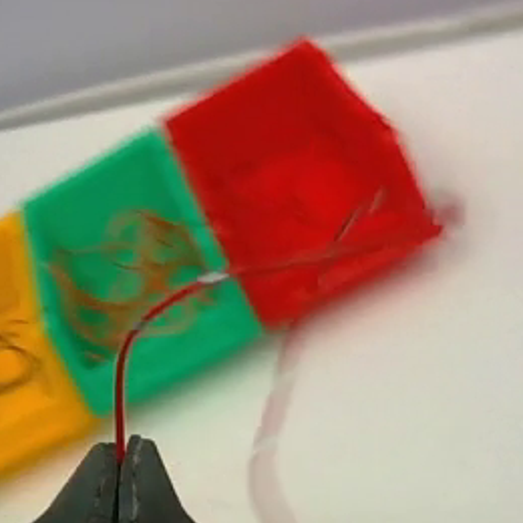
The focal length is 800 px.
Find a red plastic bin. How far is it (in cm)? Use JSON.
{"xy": [298, 171], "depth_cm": 57.9}
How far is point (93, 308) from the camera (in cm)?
56.4
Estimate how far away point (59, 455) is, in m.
0.537
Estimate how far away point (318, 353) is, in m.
0.487
